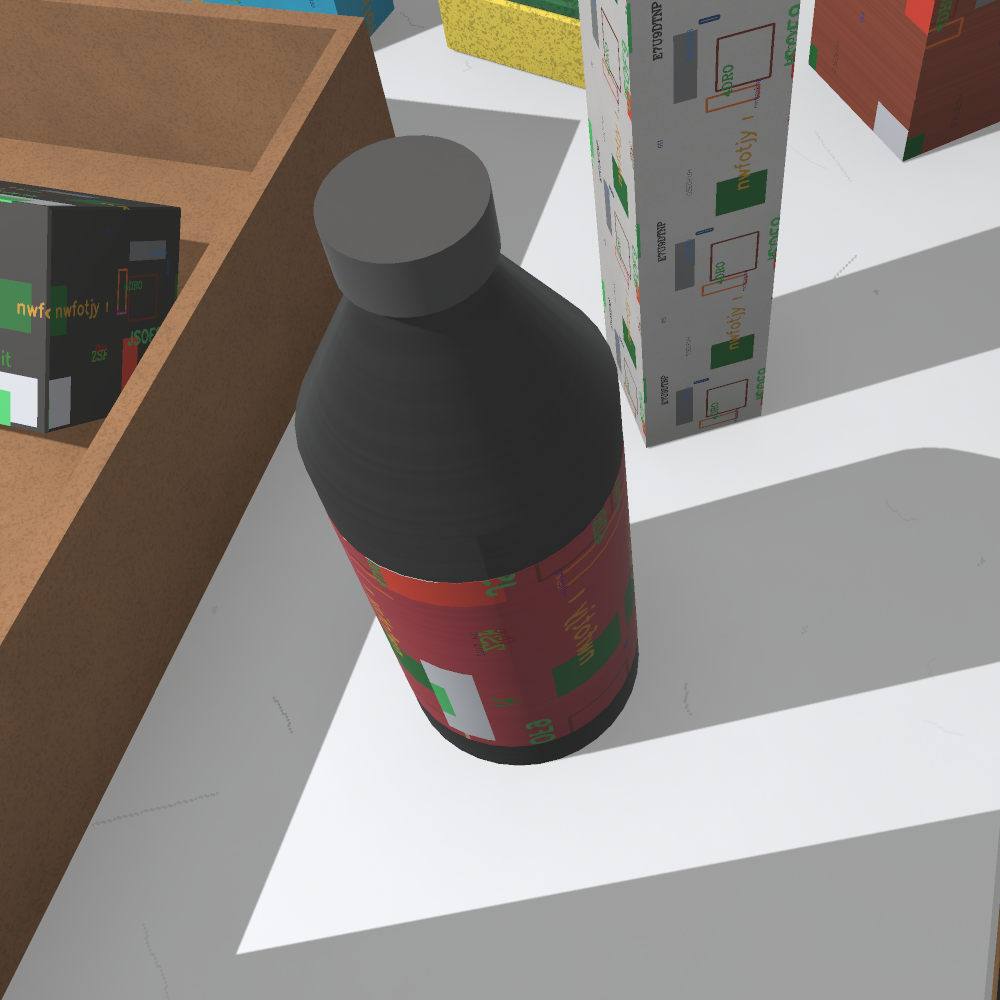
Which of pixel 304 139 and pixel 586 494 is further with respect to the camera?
pixel 304 139

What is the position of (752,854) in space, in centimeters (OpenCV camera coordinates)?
(6.6, 9.3, 30.7)

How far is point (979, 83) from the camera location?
415 millimetres

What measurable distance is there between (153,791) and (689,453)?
0.19 meters

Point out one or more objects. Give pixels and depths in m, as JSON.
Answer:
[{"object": "bottle", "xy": [471, 458], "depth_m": 0.216}]

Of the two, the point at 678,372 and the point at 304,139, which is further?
the point at 304,139

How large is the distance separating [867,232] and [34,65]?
1.064 ft

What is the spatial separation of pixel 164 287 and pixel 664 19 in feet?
0.69

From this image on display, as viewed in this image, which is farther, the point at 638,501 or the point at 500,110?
the point at 500,110

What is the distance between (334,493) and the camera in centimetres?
23.0

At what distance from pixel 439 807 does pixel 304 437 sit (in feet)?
0.44

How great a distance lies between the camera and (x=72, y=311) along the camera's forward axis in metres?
0.35

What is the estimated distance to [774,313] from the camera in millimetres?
403

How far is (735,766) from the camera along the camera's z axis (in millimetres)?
320

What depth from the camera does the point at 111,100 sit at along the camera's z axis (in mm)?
463

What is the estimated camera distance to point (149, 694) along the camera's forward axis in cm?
35.3

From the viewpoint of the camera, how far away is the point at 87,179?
48.3cm

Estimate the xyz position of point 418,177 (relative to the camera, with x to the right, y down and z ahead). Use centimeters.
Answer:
(-1.4, -5.4, 19.7)
